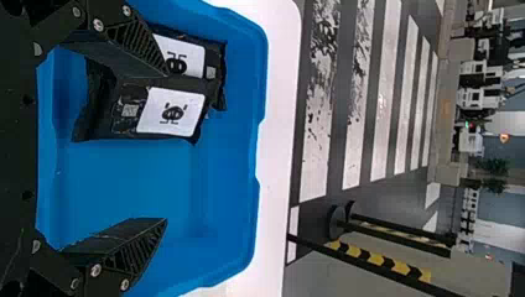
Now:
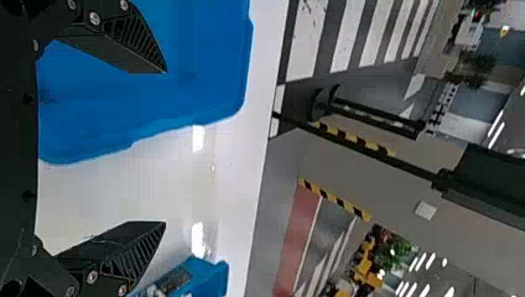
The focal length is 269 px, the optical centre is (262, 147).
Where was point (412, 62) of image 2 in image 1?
[423, 172]
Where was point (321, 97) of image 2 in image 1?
[337, 214]
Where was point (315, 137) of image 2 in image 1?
[335, 261]
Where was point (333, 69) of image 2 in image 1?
[345, 186]
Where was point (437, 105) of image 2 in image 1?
[463, 212]
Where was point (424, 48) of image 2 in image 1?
[430, 158]
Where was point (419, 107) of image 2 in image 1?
[443, 215]
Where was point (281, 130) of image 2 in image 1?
[299, 254]
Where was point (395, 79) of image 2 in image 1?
[410, 189]
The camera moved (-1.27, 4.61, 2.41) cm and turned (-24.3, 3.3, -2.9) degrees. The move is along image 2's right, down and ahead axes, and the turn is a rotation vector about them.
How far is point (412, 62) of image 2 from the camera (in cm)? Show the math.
In image 1: (423, 172)
Lens distortion: small
With the camera's turn undone = (423, 172) rotated by (24.3, -3.3, 2.9) degrees = (411, 64)
Parallax in y = 64 − 62 = 2 px, too small to triangulate
Depth by eye ≈ 530.1 cm
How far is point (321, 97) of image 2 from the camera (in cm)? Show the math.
In image 1: (337, 214)
Lens distortion: small
With the camera's turn undone = (337, 214) rotated by (24.3, -3.3, 2.9) degrees = (319, 101)
Parallax in y = 101 − 97 = 4 px, too small to triangulate
Depth by eye ≈ 249.1 cm
